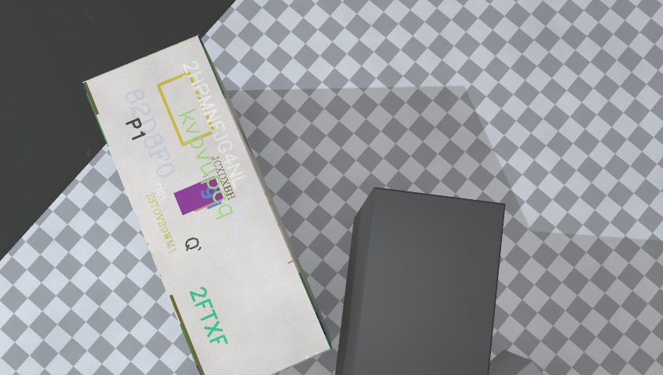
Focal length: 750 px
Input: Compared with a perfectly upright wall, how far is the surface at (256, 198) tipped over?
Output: 90 degrees
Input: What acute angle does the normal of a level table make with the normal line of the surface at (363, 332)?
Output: 1 degree
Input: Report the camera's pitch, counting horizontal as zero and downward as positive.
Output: 83 degrees
